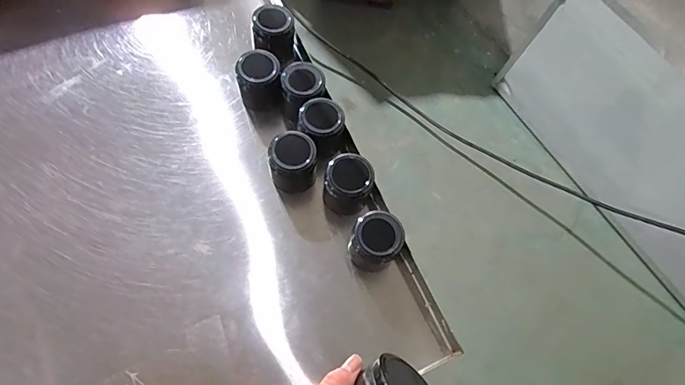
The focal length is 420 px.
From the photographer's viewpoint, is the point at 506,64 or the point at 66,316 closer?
the point at 66,316

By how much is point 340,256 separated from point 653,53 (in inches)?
41.72

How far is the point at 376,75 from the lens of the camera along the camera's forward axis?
1.531 meters

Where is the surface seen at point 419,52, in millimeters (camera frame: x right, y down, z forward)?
(284, -513, 1541)

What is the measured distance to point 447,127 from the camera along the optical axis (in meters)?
1.563

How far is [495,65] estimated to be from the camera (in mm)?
1558

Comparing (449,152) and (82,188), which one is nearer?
(82,188)

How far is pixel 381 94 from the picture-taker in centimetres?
151.4

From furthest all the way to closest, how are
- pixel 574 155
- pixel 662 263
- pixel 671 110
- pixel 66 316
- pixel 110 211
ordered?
pixel 574 155 > pixel 662 263 > pixel 671 110 > pixel 110 211 > pixel 66 316

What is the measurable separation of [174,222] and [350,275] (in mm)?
259

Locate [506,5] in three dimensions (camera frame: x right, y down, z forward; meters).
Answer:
(0.564, -0.644, 1.442)

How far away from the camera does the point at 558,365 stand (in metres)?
1.168

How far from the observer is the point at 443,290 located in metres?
1.327

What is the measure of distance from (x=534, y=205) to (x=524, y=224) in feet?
0.274

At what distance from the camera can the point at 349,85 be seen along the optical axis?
4.623 feet

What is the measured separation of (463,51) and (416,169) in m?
0.503

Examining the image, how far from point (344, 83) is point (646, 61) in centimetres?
85.3

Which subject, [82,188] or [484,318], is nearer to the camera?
[82,188]

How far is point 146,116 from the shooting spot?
0.647 meters

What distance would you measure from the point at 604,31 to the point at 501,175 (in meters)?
0.498

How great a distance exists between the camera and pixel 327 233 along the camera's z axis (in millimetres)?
600

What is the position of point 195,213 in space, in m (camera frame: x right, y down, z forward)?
(-0.208, 0.030, 0.596)

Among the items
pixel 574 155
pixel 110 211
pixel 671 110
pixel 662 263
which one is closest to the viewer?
pixel 110 211
